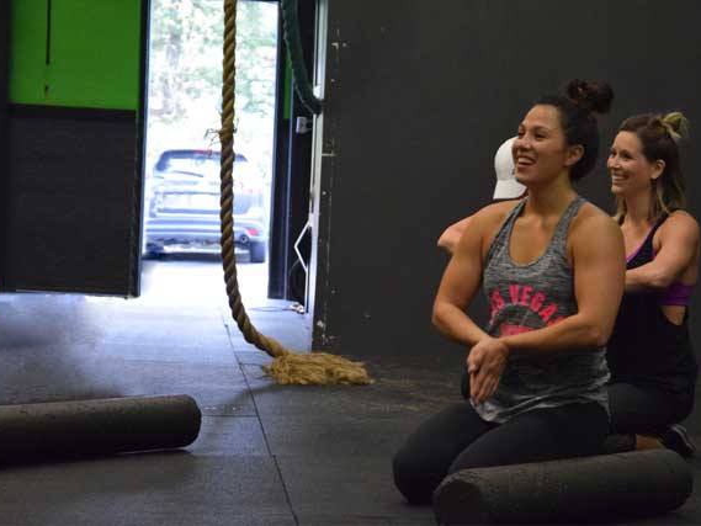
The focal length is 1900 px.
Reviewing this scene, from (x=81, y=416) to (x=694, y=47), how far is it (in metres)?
4.49

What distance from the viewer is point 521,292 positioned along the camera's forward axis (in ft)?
13.0

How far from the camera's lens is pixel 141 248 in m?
12.5

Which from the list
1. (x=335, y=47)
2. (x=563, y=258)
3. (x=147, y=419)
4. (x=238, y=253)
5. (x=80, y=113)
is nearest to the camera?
(x=563, y=258)

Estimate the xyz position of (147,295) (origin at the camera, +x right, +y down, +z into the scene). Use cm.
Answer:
(-132, 21, 1235)

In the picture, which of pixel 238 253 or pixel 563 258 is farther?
pixel 238 253

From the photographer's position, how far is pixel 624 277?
3880 millimetres

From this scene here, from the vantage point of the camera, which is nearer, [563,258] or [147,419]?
[563,258]

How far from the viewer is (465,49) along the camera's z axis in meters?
8.25

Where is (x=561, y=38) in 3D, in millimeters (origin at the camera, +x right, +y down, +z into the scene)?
(917, -976, 8284)

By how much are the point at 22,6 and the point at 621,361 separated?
790 centimetres

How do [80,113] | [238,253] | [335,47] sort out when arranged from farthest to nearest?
[238,253]
[80,113]
[335,47]

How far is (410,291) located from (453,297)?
13.7ft

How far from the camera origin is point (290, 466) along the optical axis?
4742 mm

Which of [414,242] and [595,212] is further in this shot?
[414,242]

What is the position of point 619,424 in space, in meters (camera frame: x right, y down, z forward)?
(0.67, 0.40, 4.73)

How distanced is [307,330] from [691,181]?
90.1 inches

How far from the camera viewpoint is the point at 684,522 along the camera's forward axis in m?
4.08

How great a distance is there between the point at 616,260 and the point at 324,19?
4.99m

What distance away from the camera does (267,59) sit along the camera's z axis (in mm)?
17590

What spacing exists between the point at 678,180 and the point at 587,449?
4.61 feet

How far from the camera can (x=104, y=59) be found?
1233cm

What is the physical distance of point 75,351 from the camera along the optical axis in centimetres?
784
